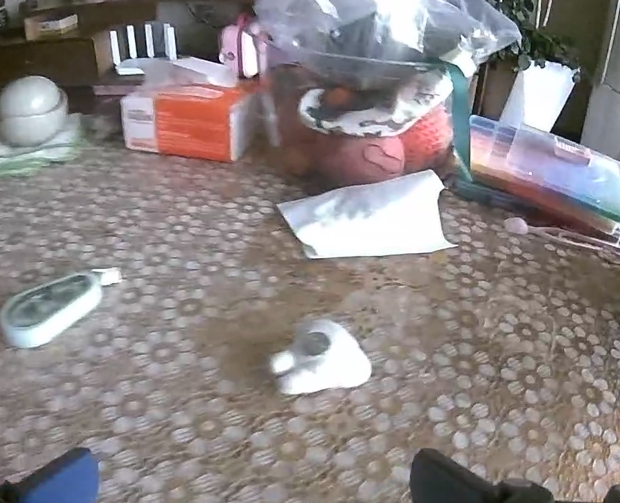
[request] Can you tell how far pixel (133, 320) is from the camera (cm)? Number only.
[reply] 35.0
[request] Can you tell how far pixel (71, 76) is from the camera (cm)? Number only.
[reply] 184.9
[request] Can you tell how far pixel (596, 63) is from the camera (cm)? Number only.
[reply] 148.7
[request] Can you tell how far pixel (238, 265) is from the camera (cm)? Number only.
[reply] 40.5
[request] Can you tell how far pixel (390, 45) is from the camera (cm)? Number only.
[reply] 41.5
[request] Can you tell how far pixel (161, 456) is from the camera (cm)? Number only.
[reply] 26.4
